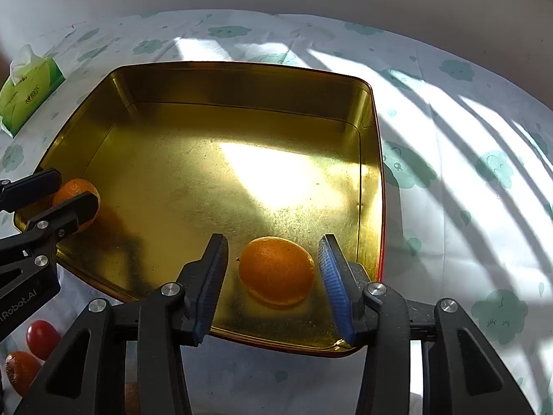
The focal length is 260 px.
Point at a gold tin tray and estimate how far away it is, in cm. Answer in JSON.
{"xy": [187, 151], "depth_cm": 19.9}
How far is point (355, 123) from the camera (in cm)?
20.2
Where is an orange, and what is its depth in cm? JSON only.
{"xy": [277, 270], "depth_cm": 11.7}
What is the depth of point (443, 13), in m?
0.336
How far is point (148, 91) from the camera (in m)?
0.219
